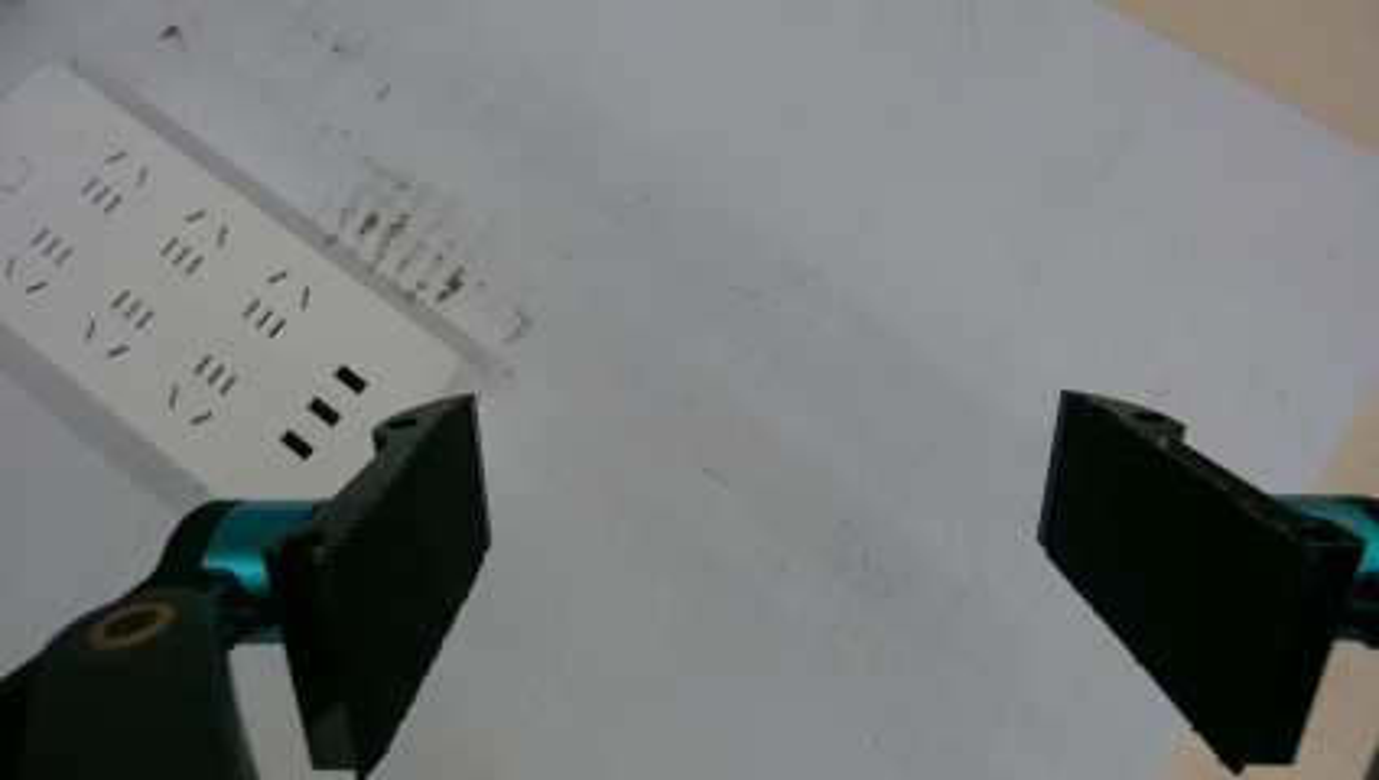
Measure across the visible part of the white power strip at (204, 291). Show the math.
True span: about 8.4 cm
Edges: (117, 410), (262, 215)
Apparent span = sqrt((262 - 117)^2 + (410 - 215)^2) = 243 px
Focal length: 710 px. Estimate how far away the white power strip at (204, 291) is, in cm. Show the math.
Depth = focal length * true span / apparent span = 710 * 8.4 / 243 = 24.5 cm
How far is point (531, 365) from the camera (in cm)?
27.2
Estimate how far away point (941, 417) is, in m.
0.264
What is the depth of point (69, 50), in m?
0.309
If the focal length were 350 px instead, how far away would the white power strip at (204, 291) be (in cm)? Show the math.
Depth = focal length * true span / apparent span = 350 * 8.4 / 243 = 12.1 cm
